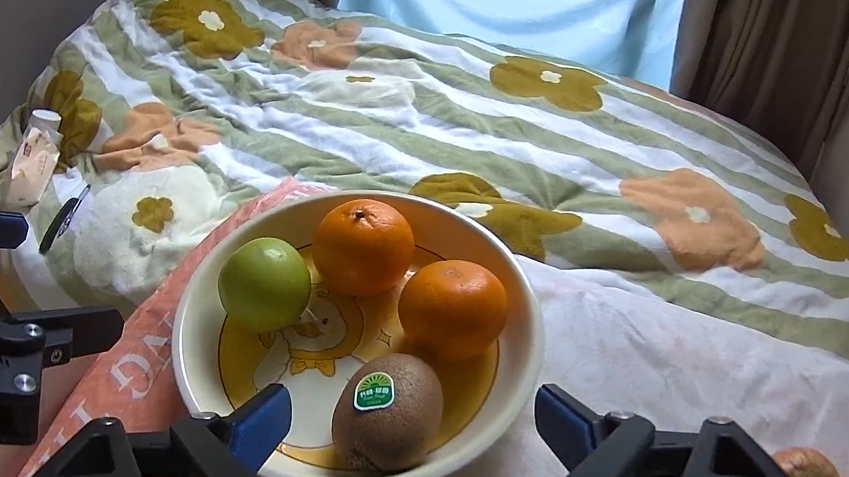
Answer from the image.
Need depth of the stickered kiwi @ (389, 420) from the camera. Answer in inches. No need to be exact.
Approximately 7 in.
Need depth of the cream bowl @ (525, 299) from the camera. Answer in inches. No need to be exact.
Approximately 10 in.
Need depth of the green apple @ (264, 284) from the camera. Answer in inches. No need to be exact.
Approximately 9 in.
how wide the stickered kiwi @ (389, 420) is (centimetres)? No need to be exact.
Somewhere near 5 cm.
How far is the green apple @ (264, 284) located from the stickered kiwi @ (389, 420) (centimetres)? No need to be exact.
Looks like 10 cm.
